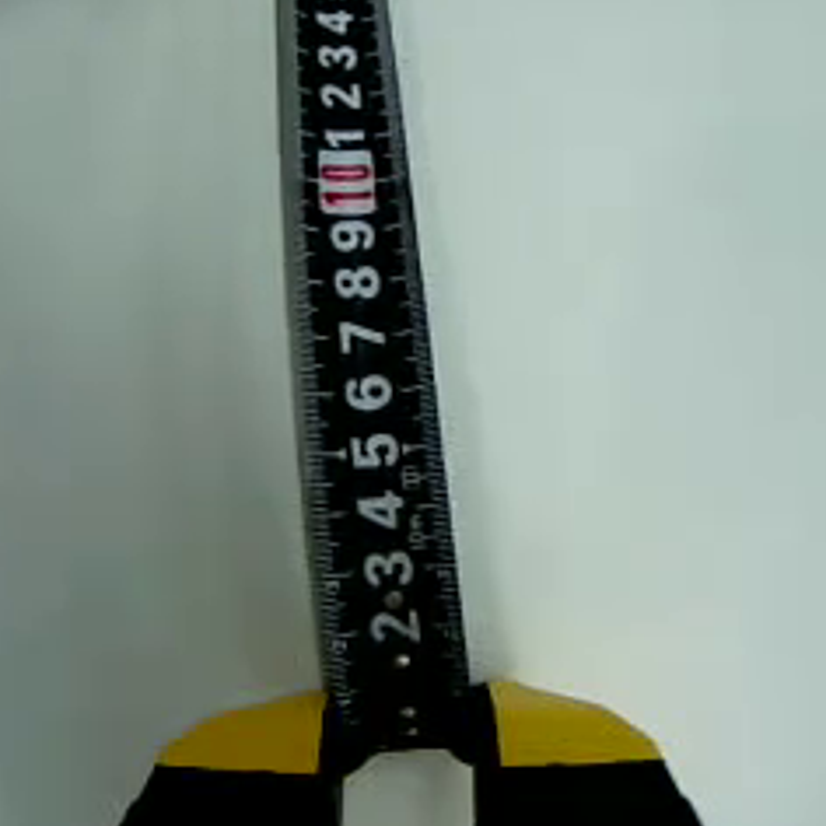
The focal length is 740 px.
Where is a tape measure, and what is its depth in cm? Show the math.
Location: (372, 442)
Edge pixels: (293, 280), (418, 265)
Apparent size = √((418 − 293)² + (280 − 265)²) = 126 px
Real size ≈ 2.1 cm
Distance = focal length × real size / apparent size = 740 × 2.1 / 126 = 12.3 cm
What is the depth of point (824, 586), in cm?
12.6
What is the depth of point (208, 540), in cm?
13.3
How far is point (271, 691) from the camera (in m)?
0.126
